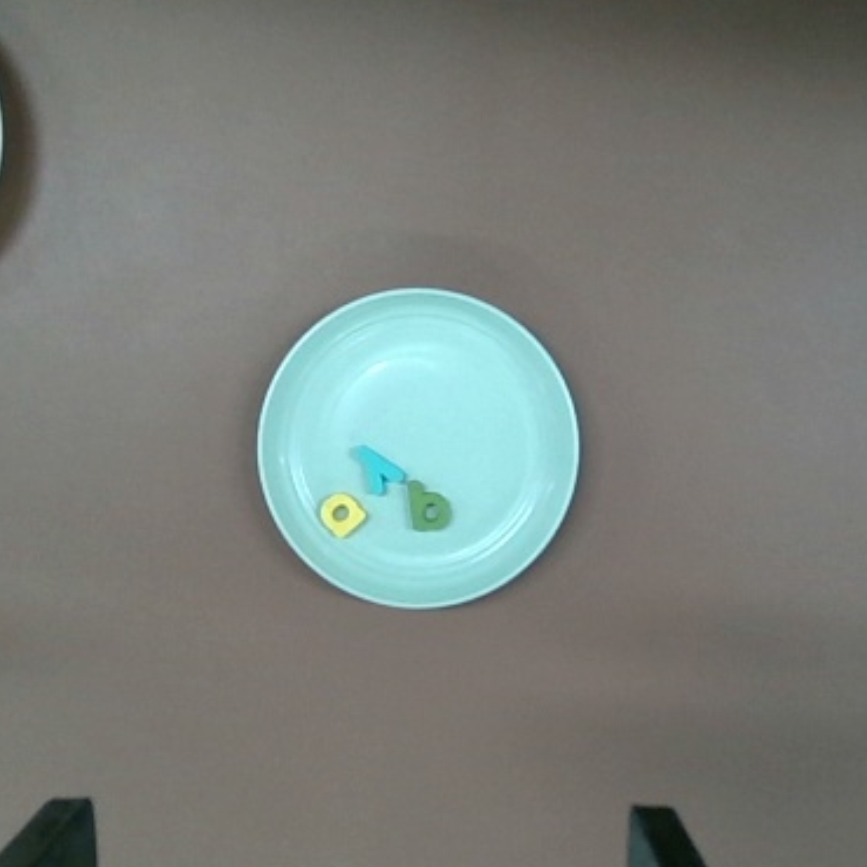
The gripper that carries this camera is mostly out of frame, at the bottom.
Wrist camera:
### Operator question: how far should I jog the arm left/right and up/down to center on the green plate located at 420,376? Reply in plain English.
Slide 0.9 cm to the right and 8.7 cm up.

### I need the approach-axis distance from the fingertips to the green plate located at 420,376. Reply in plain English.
Around 42.5 cm forward.

